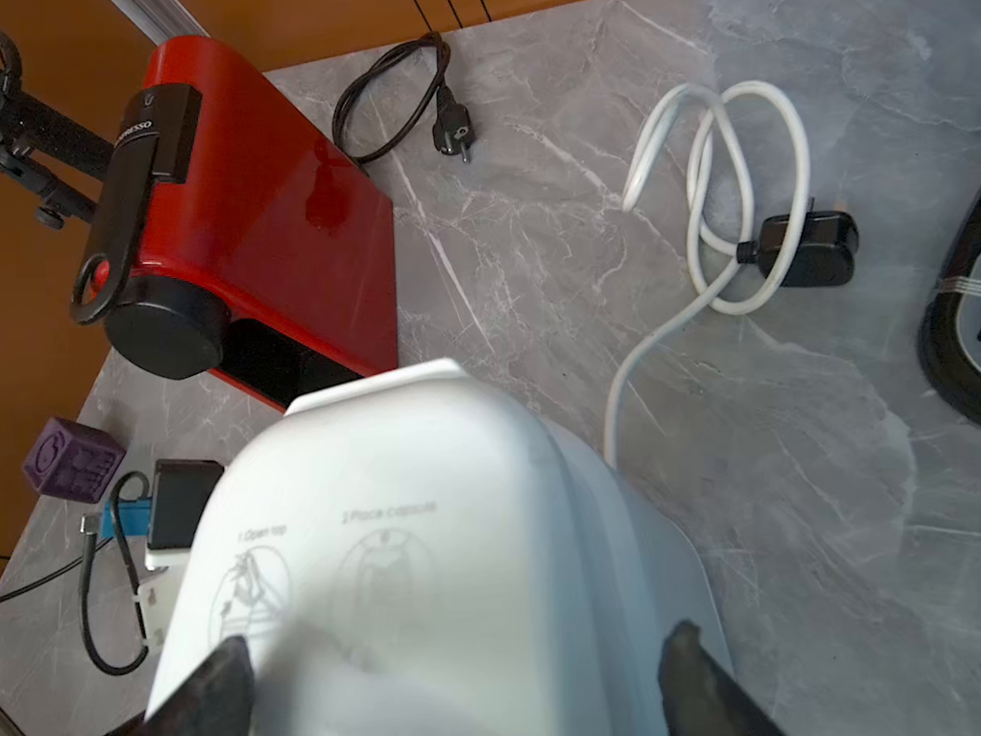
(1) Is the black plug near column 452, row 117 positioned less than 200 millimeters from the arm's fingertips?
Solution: No.
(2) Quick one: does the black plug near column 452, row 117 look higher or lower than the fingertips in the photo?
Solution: Higher.
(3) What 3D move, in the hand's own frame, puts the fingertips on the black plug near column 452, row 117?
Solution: Left: 10 millimeters, up: 58 millimeters, forward: 442 millimeters.
